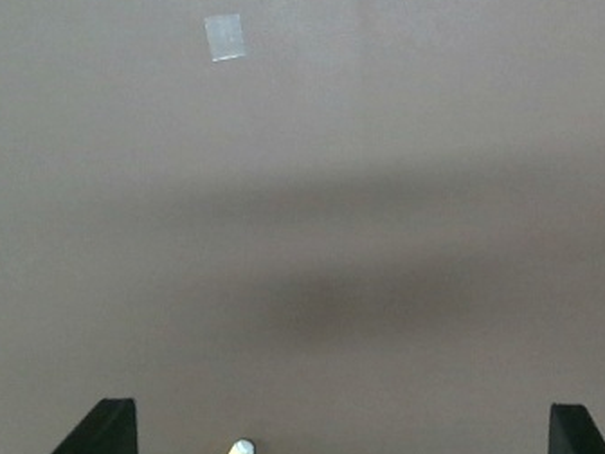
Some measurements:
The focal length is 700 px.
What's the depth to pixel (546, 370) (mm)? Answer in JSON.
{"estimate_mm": 522}
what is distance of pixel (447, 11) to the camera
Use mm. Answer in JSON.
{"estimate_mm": 465}
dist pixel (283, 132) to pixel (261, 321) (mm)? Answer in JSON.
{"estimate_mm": 140}
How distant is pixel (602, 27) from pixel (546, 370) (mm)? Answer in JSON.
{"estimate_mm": 257}
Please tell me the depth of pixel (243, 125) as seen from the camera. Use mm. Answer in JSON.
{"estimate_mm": 493}
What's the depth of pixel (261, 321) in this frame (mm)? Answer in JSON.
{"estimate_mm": 526}
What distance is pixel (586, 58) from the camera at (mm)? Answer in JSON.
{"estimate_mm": 466}
